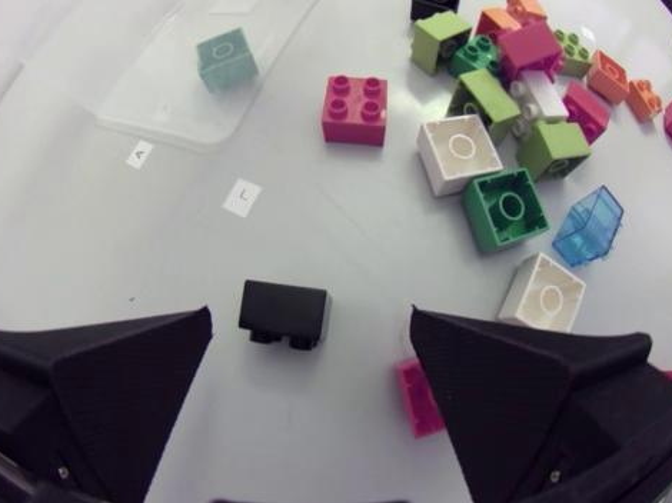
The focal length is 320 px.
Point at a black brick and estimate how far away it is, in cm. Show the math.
Position in the image: (285, 313)
Opposite edges: (241, 310), (328, 321)
Apparent span = sqrt((328 - 241)^2 + (321 - 310)^2) = 88 px
Physical span: about 3.3 cm
Depth = focal length * physical span / apparent span = 320 * 3.3 / 88 = 12.0 cm
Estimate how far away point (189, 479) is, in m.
0.13
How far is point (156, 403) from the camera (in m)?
0.07
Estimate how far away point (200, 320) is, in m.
0.10
